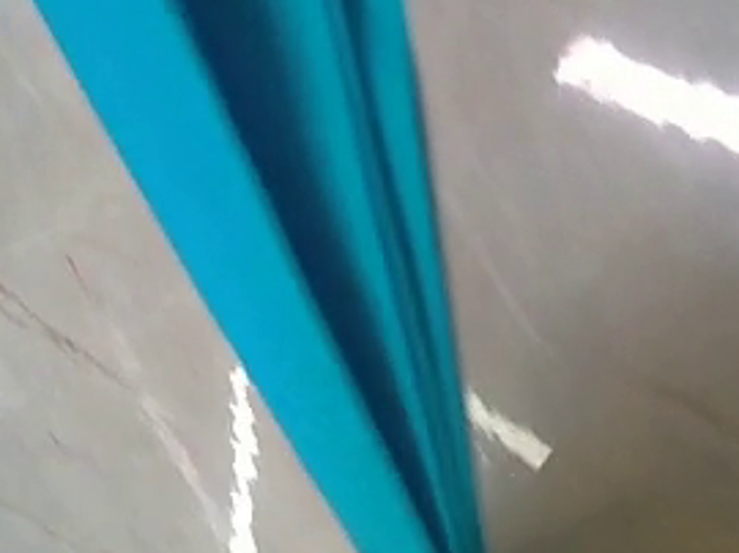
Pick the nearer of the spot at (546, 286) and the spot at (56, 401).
spot at (546, 286)
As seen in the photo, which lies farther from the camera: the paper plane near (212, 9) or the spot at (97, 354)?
spot at (97, 354)
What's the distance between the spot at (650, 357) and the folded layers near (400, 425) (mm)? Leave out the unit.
25
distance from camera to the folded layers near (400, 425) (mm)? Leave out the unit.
88
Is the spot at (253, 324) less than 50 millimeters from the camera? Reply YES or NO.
NO
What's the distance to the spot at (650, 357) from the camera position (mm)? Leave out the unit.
69
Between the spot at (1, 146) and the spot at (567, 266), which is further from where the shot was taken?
spot at (1, 146)
